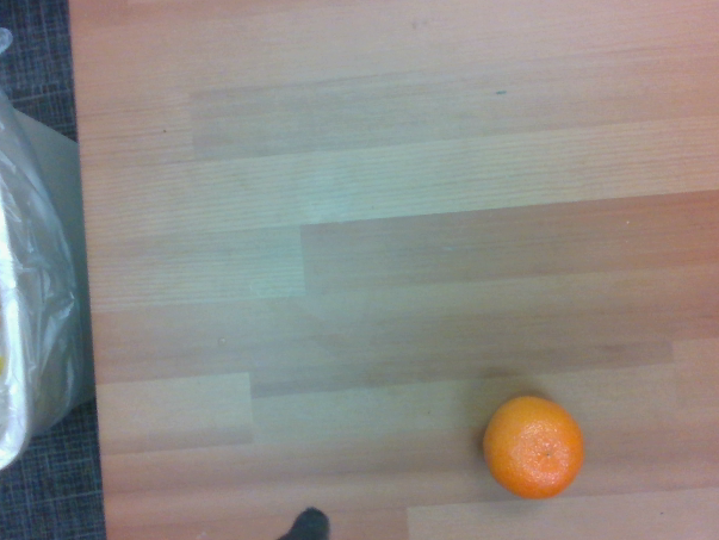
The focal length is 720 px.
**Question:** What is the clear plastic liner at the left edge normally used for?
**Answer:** It is normally used to line a bin and hold rubbish.

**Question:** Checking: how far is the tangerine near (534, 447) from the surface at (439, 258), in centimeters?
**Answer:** Around 10.4 centimeters, point to point.

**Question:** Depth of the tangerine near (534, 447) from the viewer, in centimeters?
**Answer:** 34.5 centimeters or so.

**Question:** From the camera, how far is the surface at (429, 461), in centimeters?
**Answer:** Close to 37.7 centimeters.

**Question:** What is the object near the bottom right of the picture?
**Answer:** It is an orange citrus fruit that looks like a tangerine.

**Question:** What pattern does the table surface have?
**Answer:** It has a pattern of wooden strips in lighter and darker shades, with visible grain.

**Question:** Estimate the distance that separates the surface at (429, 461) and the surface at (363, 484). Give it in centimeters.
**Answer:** The distance is about 3.7 centimeters.

